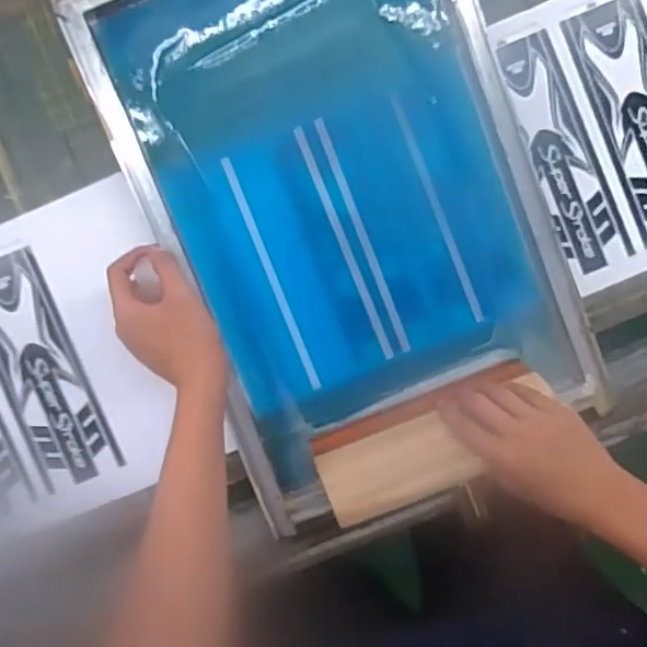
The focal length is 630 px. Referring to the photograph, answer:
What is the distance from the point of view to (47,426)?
27.61 inches

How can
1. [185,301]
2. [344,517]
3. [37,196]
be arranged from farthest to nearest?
[37,196], [344,517], [185,301]

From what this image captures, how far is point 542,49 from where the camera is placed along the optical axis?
71.2 centimetres

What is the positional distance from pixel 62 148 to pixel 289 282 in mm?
300

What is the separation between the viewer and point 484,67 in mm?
655

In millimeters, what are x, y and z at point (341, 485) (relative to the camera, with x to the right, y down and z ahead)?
(15, 160, 638)

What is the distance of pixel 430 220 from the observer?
70.9 centimetres

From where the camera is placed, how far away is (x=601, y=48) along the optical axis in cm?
72.0

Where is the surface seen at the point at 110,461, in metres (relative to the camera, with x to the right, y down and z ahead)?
(-0.248, 0.159, 0.716)

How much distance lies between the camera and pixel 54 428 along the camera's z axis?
70.1 cm

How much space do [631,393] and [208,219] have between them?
523mm

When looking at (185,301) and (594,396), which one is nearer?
(185,301)

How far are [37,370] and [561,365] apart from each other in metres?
0.591

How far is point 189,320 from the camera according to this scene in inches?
22.05

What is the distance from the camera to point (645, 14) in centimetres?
71.9

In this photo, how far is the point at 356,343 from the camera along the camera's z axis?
0.715 meters

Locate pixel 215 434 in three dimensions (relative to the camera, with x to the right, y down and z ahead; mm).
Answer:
(-95, 95, 543)

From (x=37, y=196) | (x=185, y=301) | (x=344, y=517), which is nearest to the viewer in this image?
(x=185, y=301)

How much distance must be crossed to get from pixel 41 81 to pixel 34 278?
0.224 metres

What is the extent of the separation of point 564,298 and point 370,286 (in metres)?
0.209

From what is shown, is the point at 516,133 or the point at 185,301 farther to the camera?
the point at 516,133

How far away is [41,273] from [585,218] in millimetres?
623

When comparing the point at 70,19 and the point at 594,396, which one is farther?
the point at 594,396
